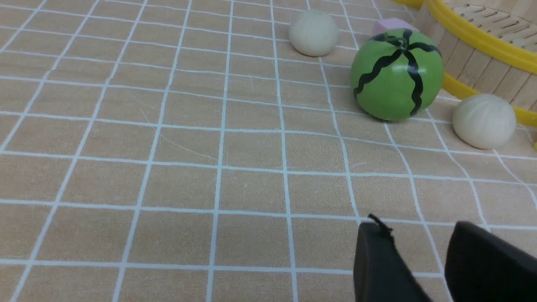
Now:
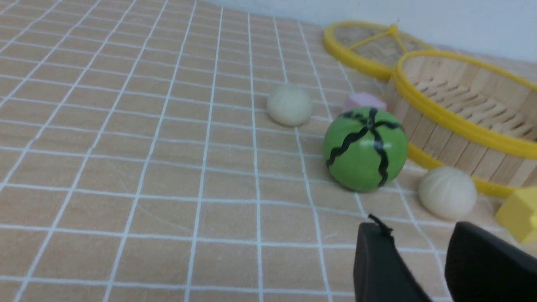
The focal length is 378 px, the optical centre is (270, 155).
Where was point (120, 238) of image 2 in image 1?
[144, 165]
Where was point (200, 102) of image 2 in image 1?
[218, 32]
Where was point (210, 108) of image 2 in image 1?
[229, 38]
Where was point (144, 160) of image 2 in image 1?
[163, 90]
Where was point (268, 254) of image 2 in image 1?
[295, 182]
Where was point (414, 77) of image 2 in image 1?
[448, 3]
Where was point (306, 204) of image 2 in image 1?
[333, 135]
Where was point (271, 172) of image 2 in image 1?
[295, 102]
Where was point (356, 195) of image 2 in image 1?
[386, 125]
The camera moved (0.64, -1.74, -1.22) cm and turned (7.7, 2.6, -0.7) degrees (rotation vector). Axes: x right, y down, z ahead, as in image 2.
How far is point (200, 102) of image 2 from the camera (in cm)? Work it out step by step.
Match in image 1: (218, 32)
Lens distortion: small
With the camera's turn undone = (218, 32) rotated by (-7.7, -2.6, 0.7) degrees = (204, 85)
Disparity in y = 85 - 102 = -17 px
Pixels from centre = 85 - 155 = -70 px
Depth = (focal length * move down - pixels from centre * move ahead) / disparity = (378 * (-1.74) - (-70) * (-1.22)) / (-17) = (-657.72 - 85.4) / (-17) = -743.12 / (-17) = 43.7 cm
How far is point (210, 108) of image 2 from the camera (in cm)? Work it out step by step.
Match in image 1: (229, 38)
Lens distortion: small
With the camera's turn undone = (229, 38) rotated by (-7.7, -2.6, 0.7) degrees = (214, 91)
Disparity in y = 91 - 108 = -17 px
Pixels from centre = 91 - 155 = -64 px
Depth = (focal length * move down - pixels from centre * move ahead) / disparity = (378 * (-1.74) - (-64) * (-1.22)) / (-17) = (-657.72 - 78.08) / (-17) = -735.8 / (-17) = 43.3 cm
